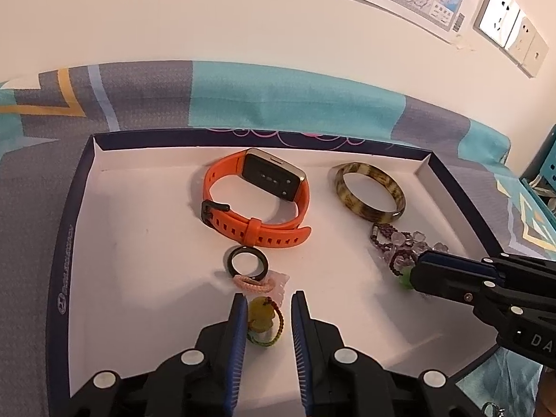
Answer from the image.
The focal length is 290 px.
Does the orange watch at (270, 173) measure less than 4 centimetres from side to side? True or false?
False

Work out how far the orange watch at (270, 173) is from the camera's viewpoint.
18.8 centimetres

